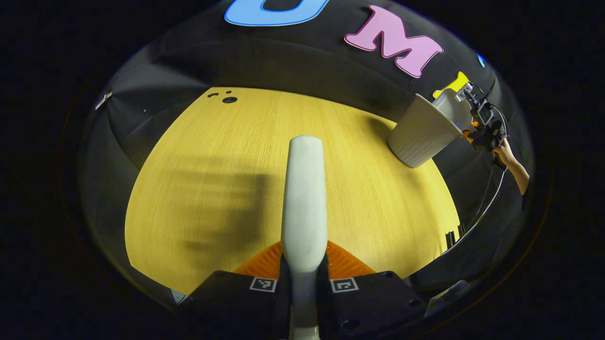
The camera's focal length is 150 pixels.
Less than 4 cm from the camera: is that where point [300, 273] is?
A. No
B. Yes
A

Less than 9 cm from the camera: is that where point [289, 184] is?
A. No
B. Yes
A

Less than 9.6 cm from the camera: is that where point [202, 237] is?
A. Yes
B. No
B

